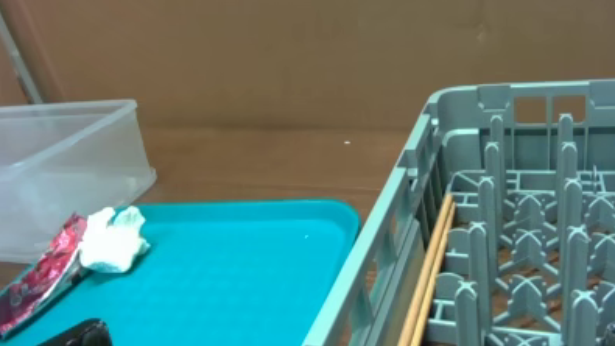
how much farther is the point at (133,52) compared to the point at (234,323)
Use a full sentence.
Measured from the camera, the point at (133,52) sits behind the point at (234,323) by 40.9 centimetres.
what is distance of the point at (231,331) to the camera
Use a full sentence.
The scene depth at the point at (231,331) is 38.0 centimetres.
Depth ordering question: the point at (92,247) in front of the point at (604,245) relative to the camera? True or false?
false
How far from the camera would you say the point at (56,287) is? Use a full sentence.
The picture puts the point at (56,287) at a depth of 45.3 centimetres.
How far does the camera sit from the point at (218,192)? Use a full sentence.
Measured from the camera, the point at (218,192) is 59.5 centimetres away.
